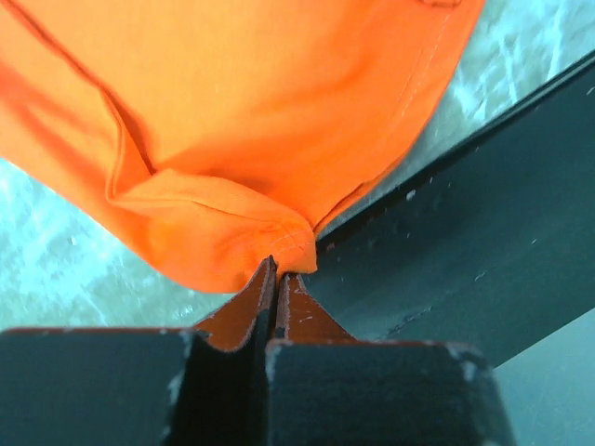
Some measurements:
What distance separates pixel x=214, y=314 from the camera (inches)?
approx. 3.6 in
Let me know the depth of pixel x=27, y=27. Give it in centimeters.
approx. 18.1 cm
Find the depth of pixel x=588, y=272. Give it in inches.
approx. 8.0 in
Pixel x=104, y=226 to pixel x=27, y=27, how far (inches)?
approx. 4.2 in
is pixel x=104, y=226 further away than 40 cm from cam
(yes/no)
no
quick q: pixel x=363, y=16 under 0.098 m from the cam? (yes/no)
no
